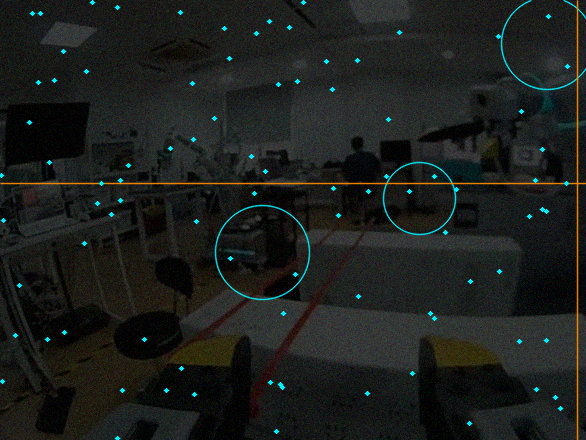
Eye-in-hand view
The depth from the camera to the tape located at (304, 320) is 19 cm.
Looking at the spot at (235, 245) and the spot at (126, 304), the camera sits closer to the spot at (126, 304).
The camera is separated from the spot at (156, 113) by 473 cm.
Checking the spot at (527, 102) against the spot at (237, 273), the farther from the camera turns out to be the spot at (237, 273).
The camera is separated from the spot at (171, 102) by 498 cm.
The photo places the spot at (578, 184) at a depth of 169 cm.
